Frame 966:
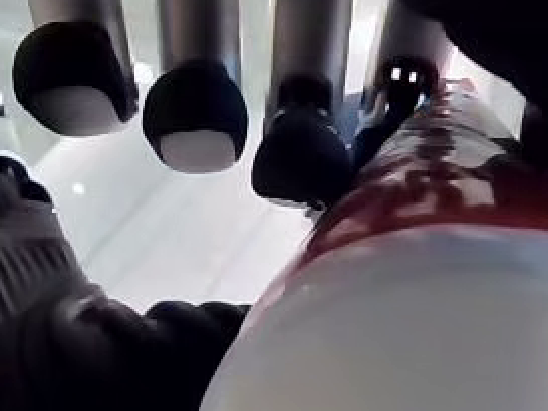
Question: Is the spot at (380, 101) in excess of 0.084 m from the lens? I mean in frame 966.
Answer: Yes.

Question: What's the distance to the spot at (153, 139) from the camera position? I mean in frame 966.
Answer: About 0.125 m.

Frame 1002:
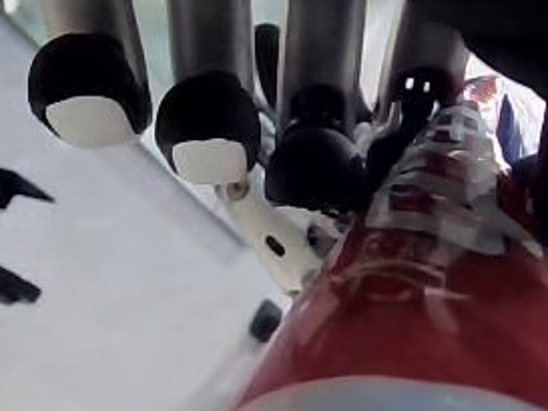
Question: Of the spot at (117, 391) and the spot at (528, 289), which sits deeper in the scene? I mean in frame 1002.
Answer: The spot at (117, 391).

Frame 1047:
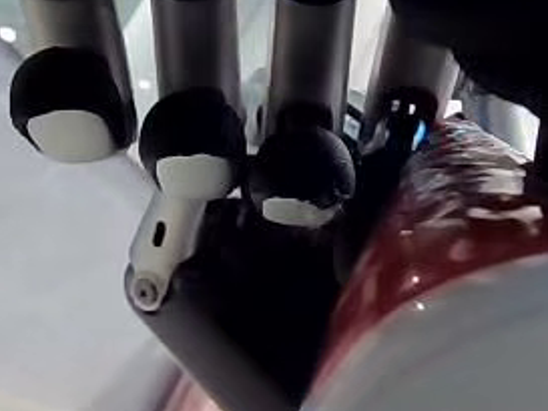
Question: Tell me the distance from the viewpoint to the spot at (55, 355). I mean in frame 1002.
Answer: About 0.684 m.

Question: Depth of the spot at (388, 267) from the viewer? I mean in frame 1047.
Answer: About 0.066 m.

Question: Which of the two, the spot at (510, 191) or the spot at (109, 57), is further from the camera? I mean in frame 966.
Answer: The spot at (109, 57).

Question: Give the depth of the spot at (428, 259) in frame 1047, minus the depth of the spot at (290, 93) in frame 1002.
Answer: -0.105 m.

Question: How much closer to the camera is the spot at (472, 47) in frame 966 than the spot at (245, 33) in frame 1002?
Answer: 0.073 m.

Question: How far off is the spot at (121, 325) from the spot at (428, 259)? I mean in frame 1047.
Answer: About 0.838 m.

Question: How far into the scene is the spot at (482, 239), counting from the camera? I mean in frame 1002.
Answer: About 0.076 m.

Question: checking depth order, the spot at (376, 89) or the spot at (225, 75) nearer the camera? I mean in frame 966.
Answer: The spot at (225, 75).

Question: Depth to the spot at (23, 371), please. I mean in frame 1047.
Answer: About 0.727 m.

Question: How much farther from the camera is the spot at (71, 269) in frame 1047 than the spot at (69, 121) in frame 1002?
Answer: 0.625 m.

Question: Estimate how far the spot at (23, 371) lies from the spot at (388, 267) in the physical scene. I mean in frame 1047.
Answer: About 0.765 m.

